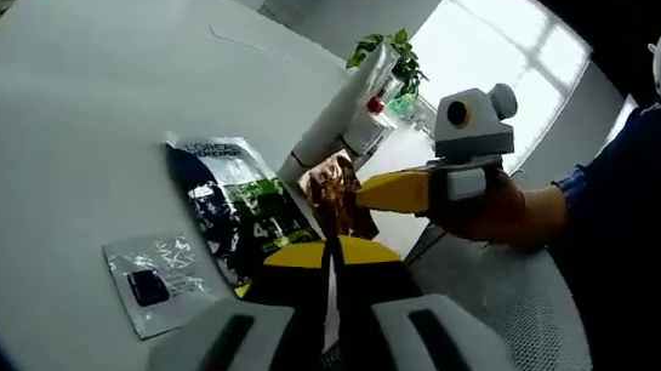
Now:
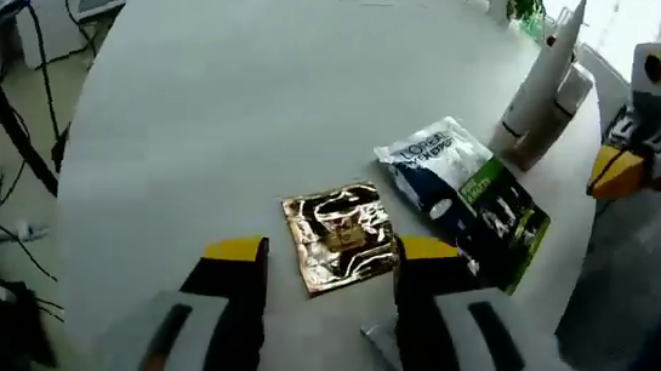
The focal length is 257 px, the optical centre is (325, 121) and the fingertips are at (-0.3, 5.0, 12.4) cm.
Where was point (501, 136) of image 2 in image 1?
[290, 165]
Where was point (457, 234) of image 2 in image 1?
[208, 215]
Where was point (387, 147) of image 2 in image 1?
[178, 137]
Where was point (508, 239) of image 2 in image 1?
[264, 242]
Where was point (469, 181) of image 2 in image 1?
[240, 185]
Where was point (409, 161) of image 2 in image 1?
[188, 152]
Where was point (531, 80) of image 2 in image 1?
[323, 114]
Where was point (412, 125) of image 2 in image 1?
[209, 133]
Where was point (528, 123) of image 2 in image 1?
[313, 154]
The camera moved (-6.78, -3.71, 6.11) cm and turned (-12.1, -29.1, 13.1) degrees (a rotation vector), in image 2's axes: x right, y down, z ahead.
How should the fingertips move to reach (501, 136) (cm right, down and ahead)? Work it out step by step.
Same point in image 1: (290, 165)
Lens distortion: too large to triangulate
Depth ≈ 21.0 cm
Right of the camera ≈ 17.4 cm
Down from the camera ≈ 1.4 cm
Offset = (right, down, depth) - fingertips = (17.4, 1.4, 21.0) - (-0.3, 5.0, 12.4) = (17.7, -3.6, 8.6) cm
Between the fingers? no
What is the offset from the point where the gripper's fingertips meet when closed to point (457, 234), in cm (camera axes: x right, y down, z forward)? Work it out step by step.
Same point in image 1: (208, 215)
Lens distortion: too large to triangulate
Depth ≈ 14.6 cm
Right of the camera ≈ 9.0 cm
Down from the camera ≈ 7.7 cm
Offset = (right, down, depth) - fingertips = (9.0, 7.7, 14.6) - (-0.3, 5.0, 12.4) = (9.3, 2.7, 2.2) cm
Between the fingers? no
